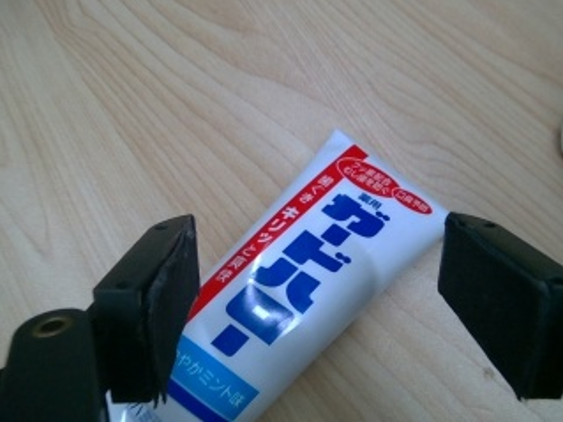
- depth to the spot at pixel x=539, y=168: 16.3 cm.
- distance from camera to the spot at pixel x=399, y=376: 13.6 cm.
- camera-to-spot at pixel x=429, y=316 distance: 14.3 cm.
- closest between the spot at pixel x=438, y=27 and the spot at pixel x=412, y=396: The spot at pixel x=412, y=396.
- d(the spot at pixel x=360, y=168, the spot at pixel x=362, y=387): 7.9 cm.
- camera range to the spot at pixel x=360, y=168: 14.4 cm.
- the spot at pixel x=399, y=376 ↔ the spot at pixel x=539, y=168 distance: 10.8 cm.
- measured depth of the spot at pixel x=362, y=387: 13.5 cm.
